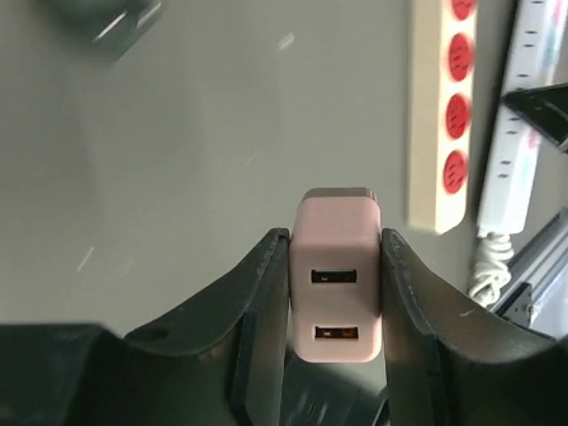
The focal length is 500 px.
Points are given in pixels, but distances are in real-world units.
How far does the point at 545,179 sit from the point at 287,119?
1.535 feet

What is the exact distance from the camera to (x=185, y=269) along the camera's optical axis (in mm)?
271

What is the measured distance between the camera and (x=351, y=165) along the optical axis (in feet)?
1.13

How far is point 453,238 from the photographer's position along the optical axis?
1.547 ft

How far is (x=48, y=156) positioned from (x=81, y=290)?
6.3cm

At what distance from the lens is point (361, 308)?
13.2cm

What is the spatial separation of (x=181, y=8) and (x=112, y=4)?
0.05 metres

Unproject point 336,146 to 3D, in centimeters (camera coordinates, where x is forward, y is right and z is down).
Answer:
(32.9, 3.6, -4.5)

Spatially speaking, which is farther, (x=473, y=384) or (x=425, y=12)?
(x=425, y=12)

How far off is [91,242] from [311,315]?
137 millimetres

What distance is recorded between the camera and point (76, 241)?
0.23 meters

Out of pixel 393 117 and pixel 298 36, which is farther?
pixel 393 117

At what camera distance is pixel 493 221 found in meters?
0.47

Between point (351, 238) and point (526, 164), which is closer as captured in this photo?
point (351, 238)

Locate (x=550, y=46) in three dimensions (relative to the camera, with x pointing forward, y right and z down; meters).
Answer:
(0.461, 0.267, -0.166)

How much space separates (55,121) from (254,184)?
0.11 meters

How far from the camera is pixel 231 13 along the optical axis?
0.25m

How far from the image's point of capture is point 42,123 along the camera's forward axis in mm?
207

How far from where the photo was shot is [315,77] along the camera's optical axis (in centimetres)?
30.2

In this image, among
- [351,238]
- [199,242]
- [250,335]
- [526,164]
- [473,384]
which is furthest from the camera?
[526,164]

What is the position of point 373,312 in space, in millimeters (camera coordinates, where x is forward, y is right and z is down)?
(132, 24, 26)

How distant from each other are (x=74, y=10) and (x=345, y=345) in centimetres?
15.4

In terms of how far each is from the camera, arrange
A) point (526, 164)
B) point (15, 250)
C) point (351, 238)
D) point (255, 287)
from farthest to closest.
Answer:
point (526, 164), point (15, 250), point (351, 238), point (255, 287)
